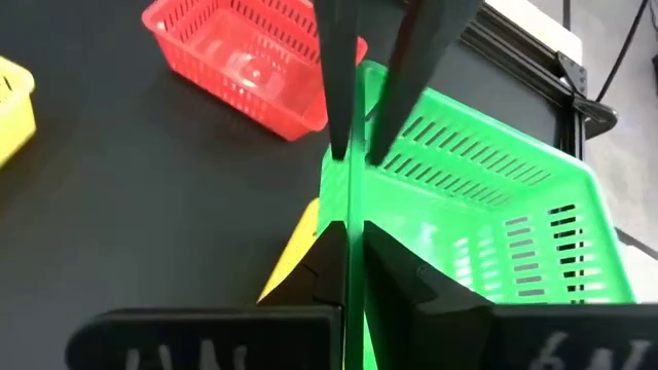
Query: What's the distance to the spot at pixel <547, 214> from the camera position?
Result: 19.8cm
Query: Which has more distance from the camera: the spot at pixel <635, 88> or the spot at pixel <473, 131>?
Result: the spot at pixel <635, 88>
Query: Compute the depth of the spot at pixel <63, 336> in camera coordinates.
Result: 21.2cm
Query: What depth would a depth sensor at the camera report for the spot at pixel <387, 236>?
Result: 9.3cm
